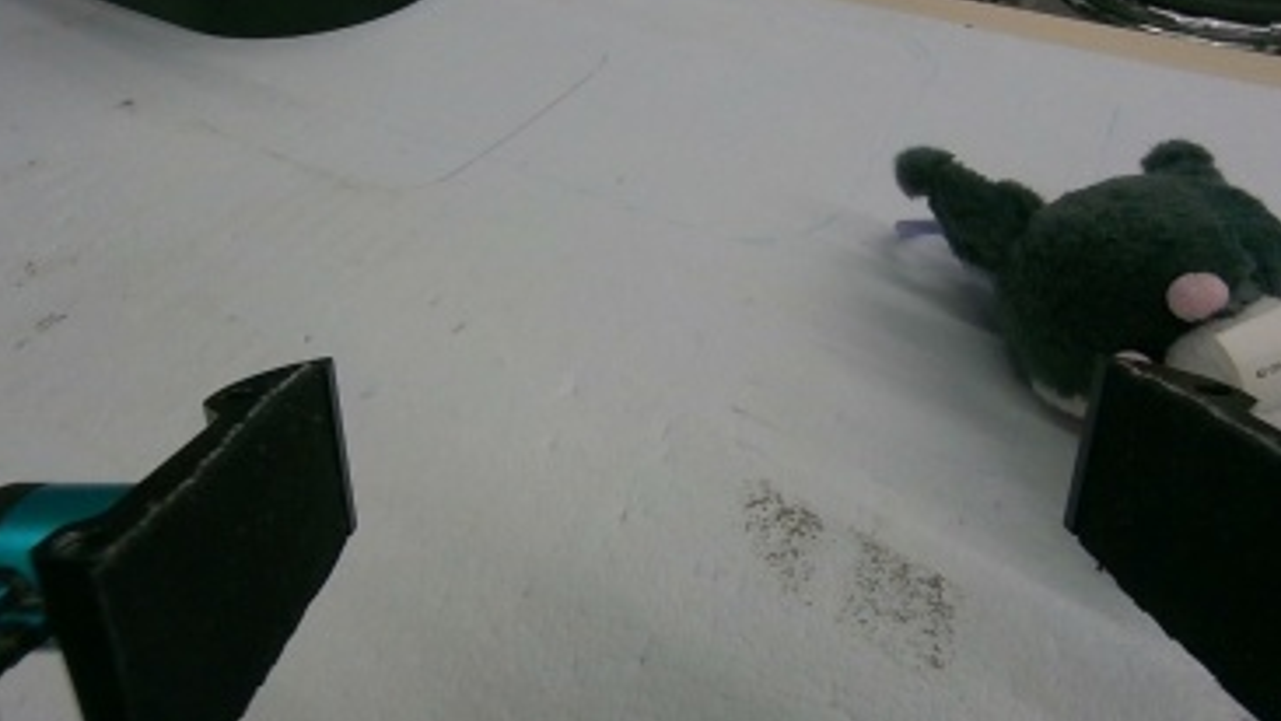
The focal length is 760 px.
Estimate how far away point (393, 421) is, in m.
0.20
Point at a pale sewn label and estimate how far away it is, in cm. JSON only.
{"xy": [1279, 351], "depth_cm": 13.2}
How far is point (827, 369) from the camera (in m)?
0.21
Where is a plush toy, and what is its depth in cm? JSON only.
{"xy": [1125, 264], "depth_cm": 16.3}
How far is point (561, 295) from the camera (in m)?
0.23
